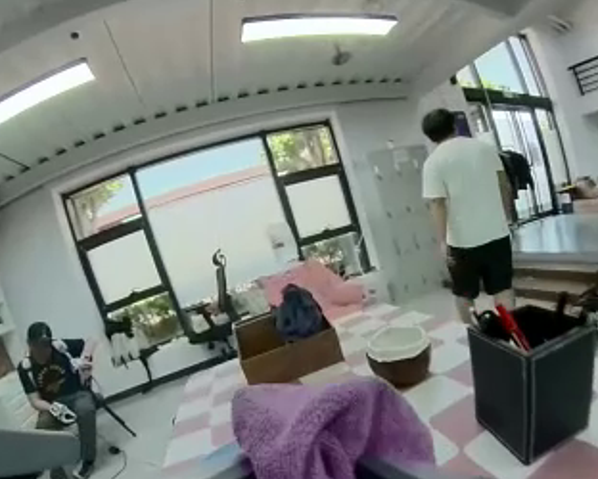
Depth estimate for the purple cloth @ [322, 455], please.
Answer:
7.0 cm.
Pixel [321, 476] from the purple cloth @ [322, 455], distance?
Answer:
0.6 cm.
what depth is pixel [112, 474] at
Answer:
135.5 cm.
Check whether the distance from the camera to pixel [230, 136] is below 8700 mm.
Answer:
Yep.
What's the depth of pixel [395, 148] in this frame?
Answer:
341.8 cm.
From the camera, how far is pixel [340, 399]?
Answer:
8.2 cm.
